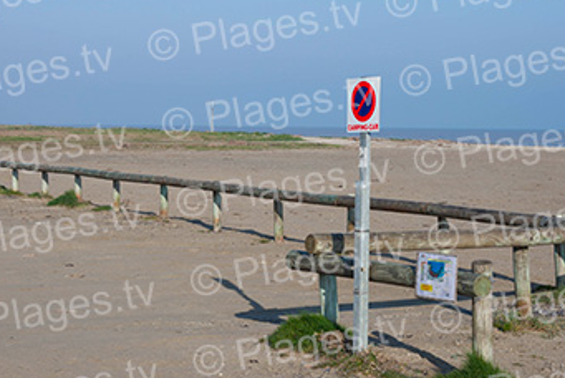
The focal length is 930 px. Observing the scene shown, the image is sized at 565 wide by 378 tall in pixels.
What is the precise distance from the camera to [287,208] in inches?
736

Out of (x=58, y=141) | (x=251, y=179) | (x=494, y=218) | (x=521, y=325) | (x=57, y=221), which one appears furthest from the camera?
(x=58, y=141)

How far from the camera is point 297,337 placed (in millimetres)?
7557

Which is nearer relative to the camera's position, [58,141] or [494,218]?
[494,218]

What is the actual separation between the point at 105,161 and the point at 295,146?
18288 millimetres

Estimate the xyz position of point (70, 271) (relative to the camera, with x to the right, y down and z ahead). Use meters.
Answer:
(-2.61, 1.01, 11.38)

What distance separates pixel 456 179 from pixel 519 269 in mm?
18058

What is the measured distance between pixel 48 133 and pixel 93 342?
211 ft

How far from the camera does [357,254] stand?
274 inches

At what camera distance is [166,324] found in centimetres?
850

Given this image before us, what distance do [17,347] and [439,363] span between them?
344 centimetres

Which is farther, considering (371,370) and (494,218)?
(494,218)

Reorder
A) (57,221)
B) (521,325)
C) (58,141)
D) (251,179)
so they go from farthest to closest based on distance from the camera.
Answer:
(58,141) > (251,179) > (57,221) > (521,325)

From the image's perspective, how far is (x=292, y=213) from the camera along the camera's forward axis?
17.8m

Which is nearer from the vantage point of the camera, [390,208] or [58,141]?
[390,208]

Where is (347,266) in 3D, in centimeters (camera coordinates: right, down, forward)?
(51, 61, 733)

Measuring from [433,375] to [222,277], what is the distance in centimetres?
462

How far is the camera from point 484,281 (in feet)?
20.9

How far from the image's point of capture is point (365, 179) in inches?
264

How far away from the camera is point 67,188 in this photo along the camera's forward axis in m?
24.4

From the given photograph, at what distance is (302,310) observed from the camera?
900cm

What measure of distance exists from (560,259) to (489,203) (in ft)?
34.4

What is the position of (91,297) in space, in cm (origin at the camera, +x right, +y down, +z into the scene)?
(-201, 114, 974)
